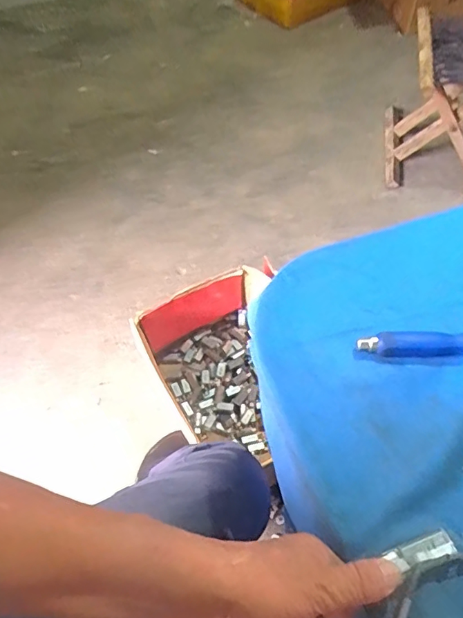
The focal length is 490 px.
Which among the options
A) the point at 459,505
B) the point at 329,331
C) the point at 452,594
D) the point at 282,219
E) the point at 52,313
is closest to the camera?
the point at 452,594

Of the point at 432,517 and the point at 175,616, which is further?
the point at 432,517

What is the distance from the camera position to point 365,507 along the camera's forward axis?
335 mm

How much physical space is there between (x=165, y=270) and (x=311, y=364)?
0.91 m

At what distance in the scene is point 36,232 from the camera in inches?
52.44

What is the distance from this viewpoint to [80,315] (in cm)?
119.7

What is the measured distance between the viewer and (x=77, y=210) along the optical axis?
1.37 metres

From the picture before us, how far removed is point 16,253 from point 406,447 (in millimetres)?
1179

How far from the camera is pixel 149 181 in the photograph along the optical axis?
144.7cm

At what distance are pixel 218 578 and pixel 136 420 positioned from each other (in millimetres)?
817

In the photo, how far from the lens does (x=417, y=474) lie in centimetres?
34.9

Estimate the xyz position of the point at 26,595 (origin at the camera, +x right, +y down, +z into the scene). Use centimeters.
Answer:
(-11.2, 15.6, 26.2)

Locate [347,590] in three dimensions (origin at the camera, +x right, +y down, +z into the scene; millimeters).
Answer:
(69, 166, 278)

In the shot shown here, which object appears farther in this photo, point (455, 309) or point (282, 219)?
point (282, 219)

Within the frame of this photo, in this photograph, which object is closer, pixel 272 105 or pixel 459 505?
pixel 459 505

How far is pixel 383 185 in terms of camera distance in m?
1.41

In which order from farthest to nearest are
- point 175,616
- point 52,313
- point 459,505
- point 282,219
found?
point 282,219 > point 52,313 > point 459,505 > point 175,616

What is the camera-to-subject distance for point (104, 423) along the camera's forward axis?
3.469 feet

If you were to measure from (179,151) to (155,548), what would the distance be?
4.571 feet

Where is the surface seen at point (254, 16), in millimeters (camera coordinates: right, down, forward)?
(89, -1095, 1937)

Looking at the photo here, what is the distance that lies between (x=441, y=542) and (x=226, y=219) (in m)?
1.13

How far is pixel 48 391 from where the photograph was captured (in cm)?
109.2

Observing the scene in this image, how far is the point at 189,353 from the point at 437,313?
750 millimetres
